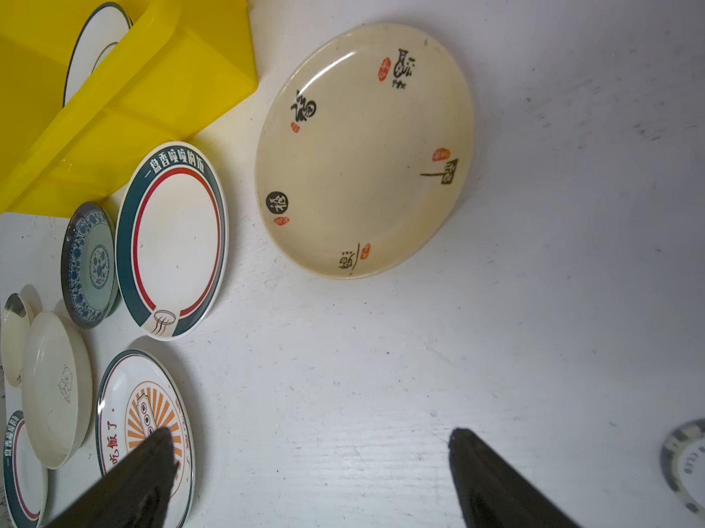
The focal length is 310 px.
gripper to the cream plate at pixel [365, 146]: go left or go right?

Right.

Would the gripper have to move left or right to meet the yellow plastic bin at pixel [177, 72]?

Left.

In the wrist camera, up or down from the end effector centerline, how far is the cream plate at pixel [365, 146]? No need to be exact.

Up: 65 mm.

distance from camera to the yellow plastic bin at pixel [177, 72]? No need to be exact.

222 mm.

